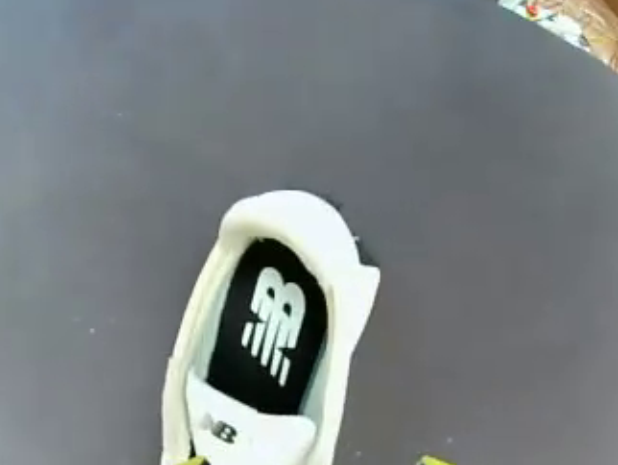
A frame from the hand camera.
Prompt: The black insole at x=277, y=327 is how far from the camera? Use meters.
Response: 0.212 meters from the camera.

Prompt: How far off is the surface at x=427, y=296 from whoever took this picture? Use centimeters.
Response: Maybe 25.3 centimeters.

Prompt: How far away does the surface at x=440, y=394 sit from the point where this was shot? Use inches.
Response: 9.4 inches.

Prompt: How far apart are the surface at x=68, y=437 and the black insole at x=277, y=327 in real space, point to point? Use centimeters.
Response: That's roughly 19.9 centimeters.

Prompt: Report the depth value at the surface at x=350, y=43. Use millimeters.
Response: Around 295 millimeters.

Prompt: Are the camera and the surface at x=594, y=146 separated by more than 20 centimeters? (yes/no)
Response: yes

